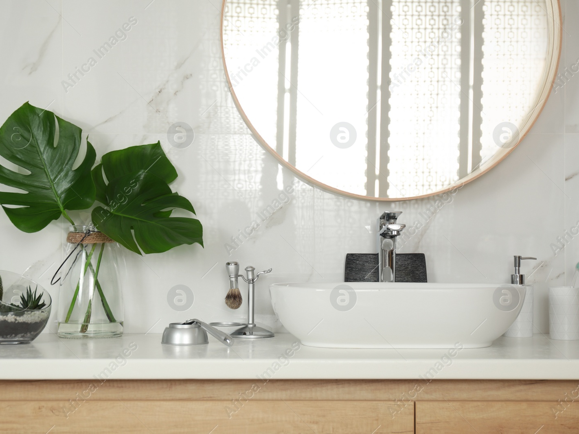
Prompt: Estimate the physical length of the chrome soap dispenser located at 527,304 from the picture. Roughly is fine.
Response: 0.2 m

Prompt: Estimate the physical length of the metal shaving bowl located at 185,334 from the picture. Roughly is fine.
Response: 0.1 m

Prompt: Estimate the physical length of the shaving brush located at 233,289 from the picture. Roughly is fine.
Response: 0.1 m

